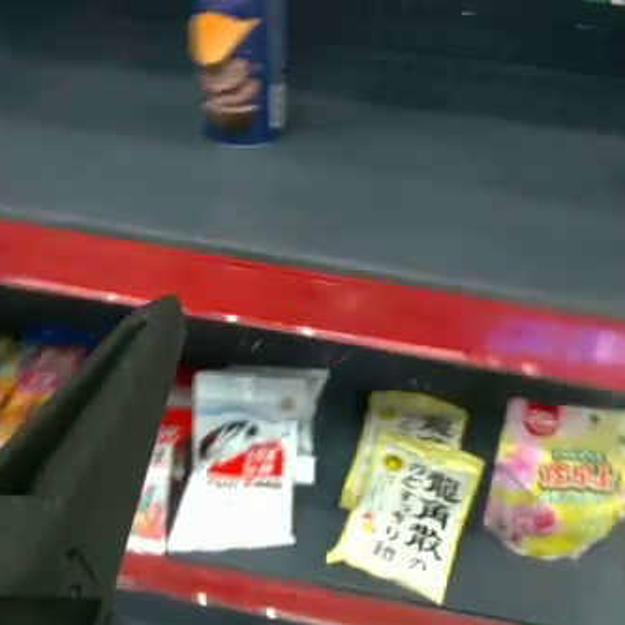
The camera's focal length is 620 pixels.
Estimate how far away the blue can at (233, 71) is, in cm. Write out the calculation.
Actual size ≈ 6.5 cm
Edges: (200, 72), (284, 71)
Size in the image = sqrt((284 - 200)^2 + (72 - 71)^2) = 84 px
Depth = focal length * actual size / size in the image = 620 * 6.5 / 84 = 48.0 cm
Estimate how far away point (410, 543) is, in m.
0.692
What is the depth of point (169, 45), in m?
0.624
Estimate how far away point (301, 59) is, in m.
0.605
